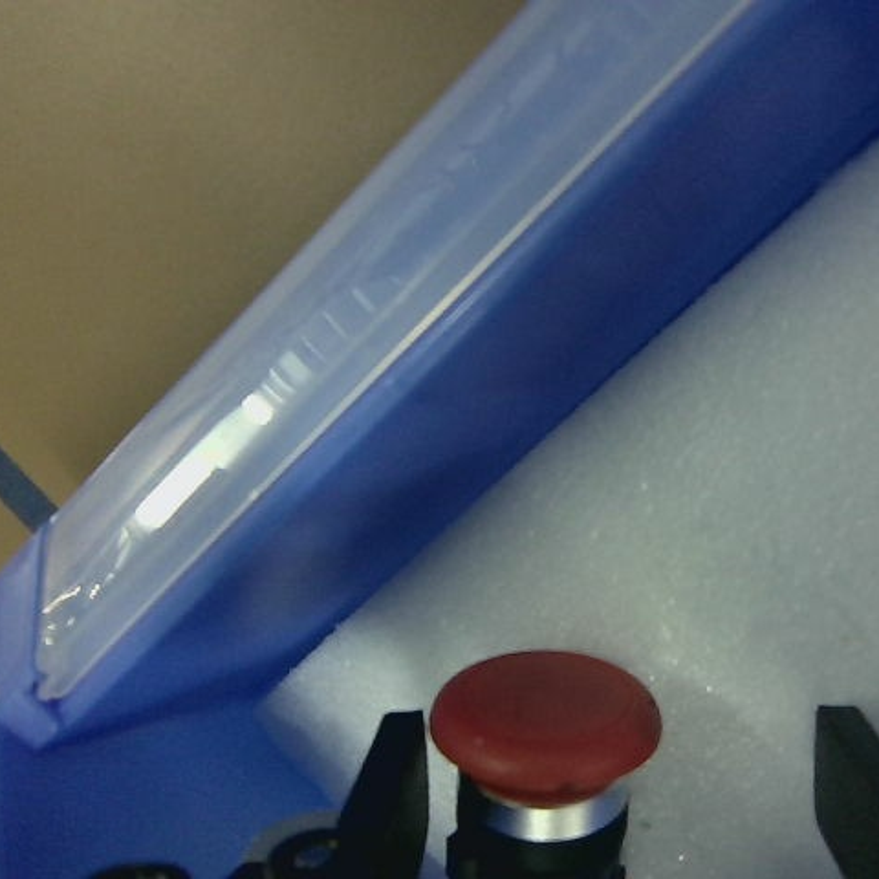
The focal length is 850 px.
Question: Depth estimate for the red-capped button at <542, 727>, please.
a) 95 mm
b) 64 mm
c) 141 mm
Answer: c

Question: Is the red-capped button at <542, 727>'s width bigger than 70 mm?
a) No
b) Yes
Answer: a

